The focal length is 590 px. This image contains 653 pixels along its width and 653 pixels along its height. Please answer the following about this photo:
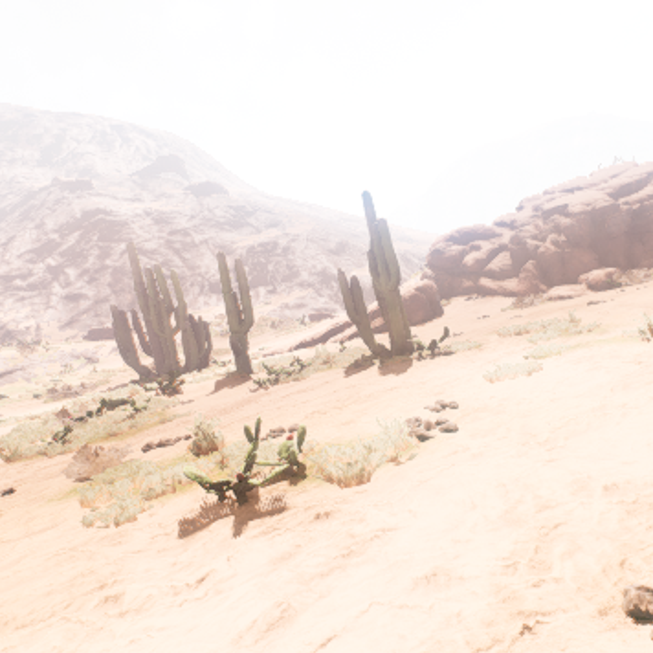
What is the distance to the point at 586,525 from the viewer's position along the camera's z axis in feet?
10.1

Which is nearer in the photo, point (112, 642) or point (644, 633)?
point (644, 633)

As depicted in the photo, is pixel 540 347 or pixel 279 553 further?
pixel 540 347

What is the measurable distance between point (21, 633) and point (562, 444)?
3.77 meters

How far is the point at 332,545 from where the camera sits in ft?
12.1

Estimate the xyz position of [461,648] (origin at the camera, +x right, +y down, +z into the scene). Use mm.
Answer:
(552, 1295, 2321)

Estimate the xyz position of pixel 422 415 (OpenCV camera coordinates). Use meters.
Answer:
(1.16, 1.05, 6.82)

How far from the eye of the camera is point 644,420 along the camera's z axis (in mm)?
4535

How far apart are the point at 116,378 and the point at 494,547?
97.1 ft

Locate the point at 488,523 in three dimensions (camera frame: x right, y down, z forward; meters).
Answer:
(0.98, 1.18, 3.42)

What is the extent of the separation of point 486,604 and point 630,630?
0.61m

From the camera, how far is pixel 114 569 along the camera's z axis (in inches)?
168

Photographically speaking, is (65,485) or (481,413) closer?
(481,413)

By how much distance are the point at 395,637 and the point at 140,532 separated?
291cm

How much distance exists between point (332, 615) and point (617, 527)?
1546mm

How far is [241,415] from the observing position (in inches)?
397

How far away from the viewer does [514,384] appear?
7339 millimetres

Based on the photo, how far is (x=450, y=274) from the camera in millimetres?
26136

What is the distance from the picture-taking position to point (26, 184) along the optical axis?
7825cm

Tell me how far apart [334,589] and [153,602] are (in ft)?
3.62

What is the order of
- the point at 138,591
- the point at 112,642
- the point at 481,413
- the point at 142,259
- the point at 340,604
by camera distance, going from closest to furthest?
the point at 340,604 → the point at 112,642 → the point at 138,591 → the point at 481,413 → the point at 142,259

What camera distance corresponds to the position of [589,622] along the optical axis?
227 cm

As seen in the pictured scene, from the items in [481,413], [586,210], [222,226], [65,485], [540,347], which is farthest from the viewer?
[222,226]
